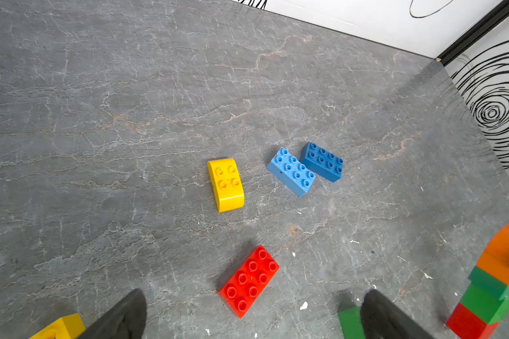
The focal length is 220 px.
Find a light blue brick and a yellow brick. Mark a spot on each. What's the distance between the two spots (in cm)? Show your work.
Light blue brick: pixel (285, 166), depth ≈ 30.5 cm
Yellow brick: pixel (223, 169), depth ≈ 27.4 cm
Offset in the image plane ≈ 8.1 cm
Depth offset = 30.5 − 27.4 = 3.1 cm
Total distance = √(offset in the image plane² + depth offset²) = √(8.1² + 3.1²) = 8.7 cm
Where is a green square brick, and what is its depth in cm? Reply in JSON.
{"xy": [350, 315], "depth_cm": 25.6}
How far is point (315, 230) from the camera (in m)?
0.31
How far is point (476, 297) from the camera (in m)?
0.28
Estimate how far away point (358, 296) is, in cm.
28.9
